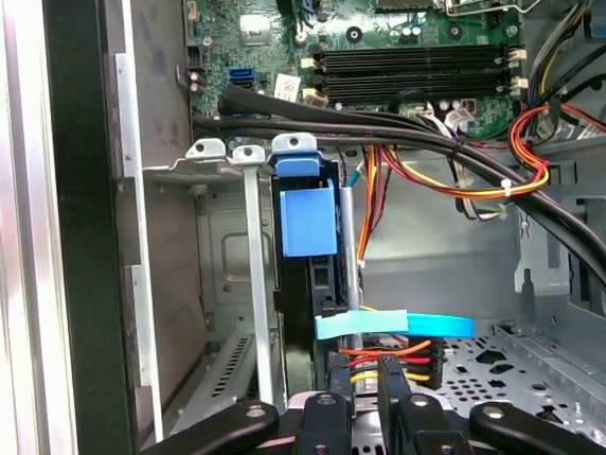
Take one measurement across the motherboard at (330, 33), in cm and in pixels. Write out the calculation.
Real size ≈ 24.0 cm
Opposite edges: (186, 25), (517, 45)
Size in the image = √((517 - 186)² + (45 - 25)²) = 332 px
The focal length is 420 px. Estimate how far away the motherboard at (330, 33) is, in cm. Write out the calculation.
Distance from the camera = focal length × real size / size in the image = 420 × 24.0 / 332 = 30.4 cm
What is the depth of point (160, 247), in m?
0.231
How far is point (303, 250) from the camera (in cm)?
16.4
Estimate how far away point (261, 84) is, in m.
0.300
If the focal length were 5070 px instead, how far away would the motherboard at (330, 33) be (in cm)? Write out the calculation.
Distance from the camera = focal length × real size / size in the image = 5070 × 24.0 / 332 = 366.5 cm
